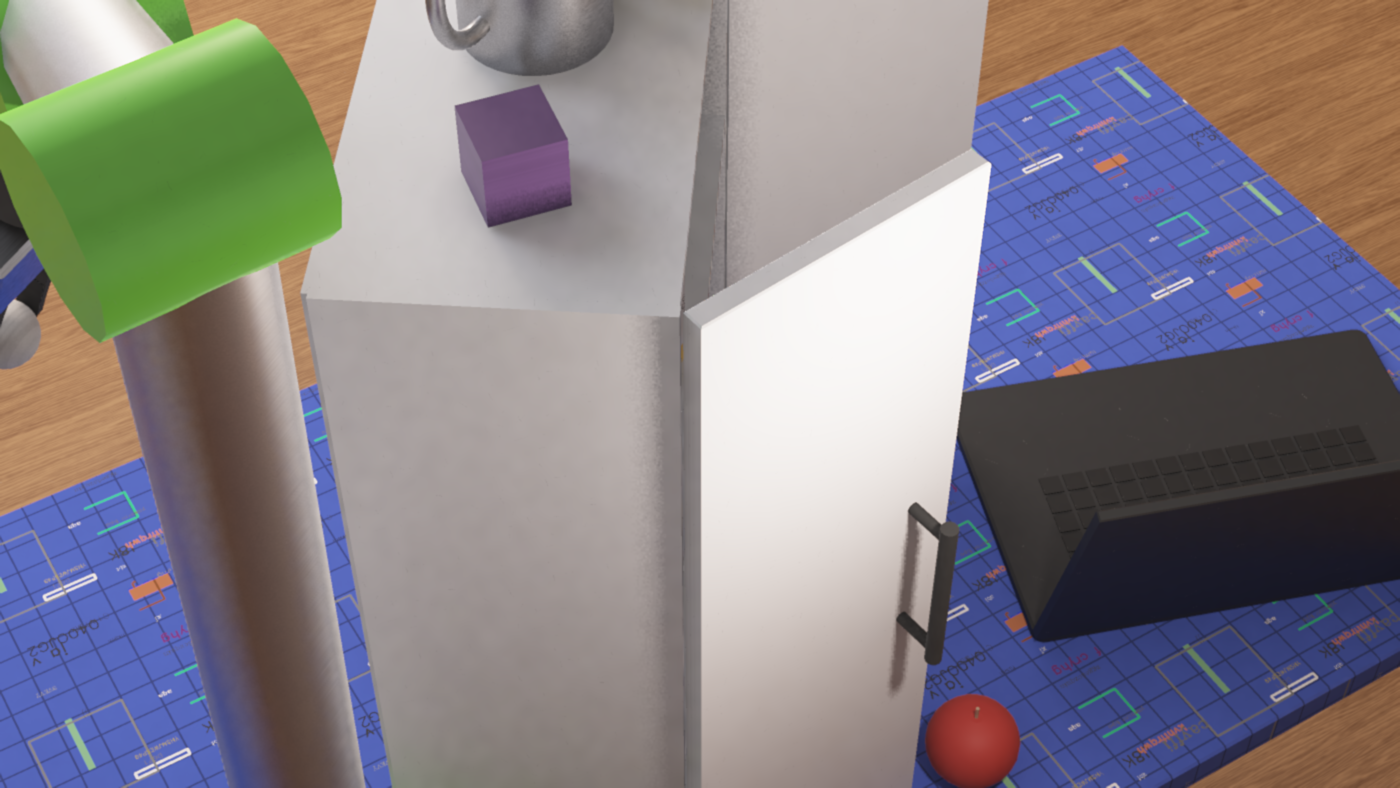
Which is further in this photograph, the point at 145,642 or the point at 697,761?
the point at 145,642

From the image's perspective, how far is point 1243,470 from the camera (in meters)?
1.770

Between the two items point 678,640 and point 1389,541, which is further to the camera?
point 1389,541

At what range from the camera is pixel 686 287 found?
1355 millimetres

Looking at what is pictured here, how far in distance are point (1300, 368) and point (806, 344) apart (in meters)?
0.836

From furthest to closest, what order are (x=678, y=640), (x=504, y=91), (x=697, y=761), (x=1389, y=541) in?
1. (x=1389, y=541)
2. (x=697, y=761)
3. (x=678, y=640)
4. (x=504, y=91)

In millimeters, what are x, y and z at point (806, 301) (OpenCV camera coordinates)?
(51, -45, 1103)

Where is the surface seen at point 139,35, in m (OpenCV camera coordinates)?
(-0.230, -0.147, 0.939)

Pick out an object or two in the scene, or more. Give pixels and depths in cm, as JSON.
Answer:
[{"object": "block", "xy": [513, 155], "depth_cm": 107.6}]

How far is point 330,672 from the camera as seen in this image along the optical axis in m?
1.091

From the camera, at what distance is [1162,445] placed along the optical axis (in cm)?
178.9

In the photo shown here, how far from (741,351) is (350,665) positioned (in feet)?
2.199

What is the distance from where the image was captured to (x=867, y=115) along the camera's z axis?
1.514 m

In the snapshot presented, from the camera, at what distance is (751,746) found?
136.1cm

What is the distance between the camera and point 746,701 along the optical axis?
1.321 m

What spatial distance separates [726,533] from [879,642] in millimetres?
235

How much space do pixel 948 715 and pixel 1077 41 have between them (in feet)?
6.235

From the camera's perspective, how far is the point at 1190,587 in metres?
1.632
